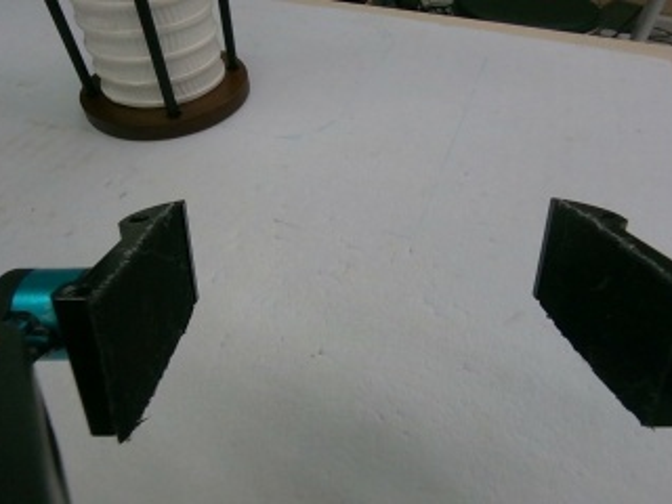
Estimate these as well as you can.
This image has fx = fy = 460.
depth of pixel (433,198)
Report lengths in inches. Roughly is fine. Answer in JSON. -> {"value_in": 9}
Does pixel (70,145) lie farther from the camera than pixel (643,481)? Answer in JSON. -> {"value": true}
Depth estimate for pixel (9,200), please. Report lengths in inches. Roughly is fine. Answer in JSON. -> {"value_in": 9}
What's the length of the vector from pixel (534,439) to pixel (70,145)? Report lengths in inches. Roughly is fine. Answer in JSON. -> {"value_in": 11}
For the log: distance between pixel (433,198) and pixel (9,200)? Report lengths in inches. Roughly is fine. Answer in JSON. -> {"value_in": 9}
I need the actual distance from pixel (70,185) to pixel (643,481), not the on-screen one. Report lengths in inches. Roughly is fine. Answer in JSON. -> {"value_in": 11}
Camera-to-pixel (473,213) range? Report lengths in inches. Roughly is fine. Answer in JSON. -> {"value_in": 9}
